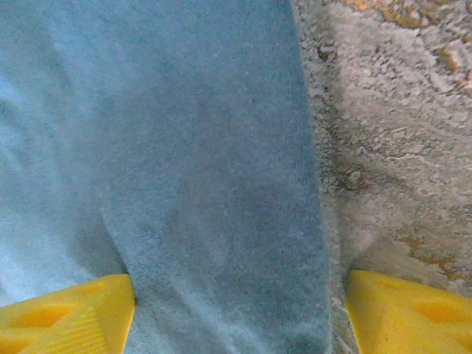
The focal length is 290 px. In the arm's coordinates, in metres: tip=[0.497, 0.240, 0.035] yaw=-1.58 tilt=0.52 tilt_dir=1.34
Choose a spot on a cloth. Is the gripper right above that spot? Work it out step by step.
Cloth: at (158, 154)
Spot straight below the gripper: (245, 279)
Error right in the image: about -0.029 m
Error up in the image: about 0.041 m
Image right, in the arm's axes = (cos(yaw), sin(yaw)) = (cos(-1.58), sin(-1.58)) = (-0.009, -1.000)
Image up, in the arm's axes = (-sin(yaw), cos(yaw)) = (1.000, -0.009)
Move = error right * image right + error up * image up = -0.029 * (-0.009, -1.000) + 0.041 * (1.000, -0.009) = (0.041, 0.029) m
New position = tip + move = (0.497, 0.240) + (0.041, 0.029) = (0.538, 0.269) m
Length of the move = sqrt(0.041^2 + 0.029^2) = 0.050 m
Lined up (within 0.02 m)? 0.050 >= 0.02, so no
